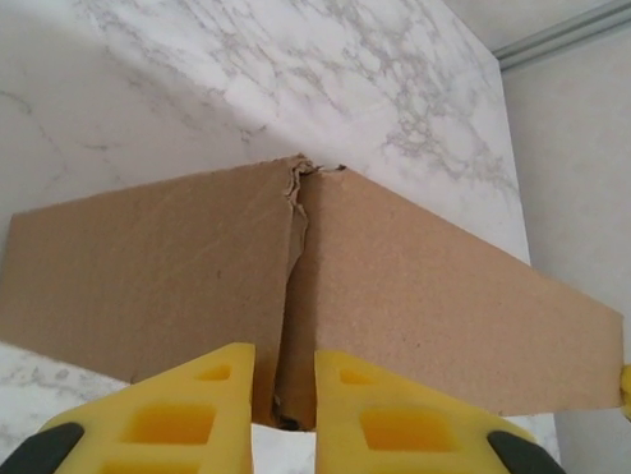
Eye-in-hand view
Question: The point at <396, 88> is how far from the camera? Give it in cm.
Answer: Roughly 50.8 centimeters.

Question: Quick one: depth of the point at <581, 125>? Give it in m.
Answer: Roughly 0.780 meters.

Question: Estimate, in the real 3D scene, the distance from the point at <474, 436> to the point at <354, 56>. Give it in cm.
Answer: Roughly 43.3 centimeters.

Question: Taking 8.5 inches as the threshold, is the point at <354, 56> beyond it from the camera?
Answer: Yes.

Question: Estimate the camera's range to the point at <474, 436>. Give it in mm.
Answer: Roughly 66 millimeters.

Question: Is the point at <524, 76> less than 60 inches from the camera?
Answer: Yes.

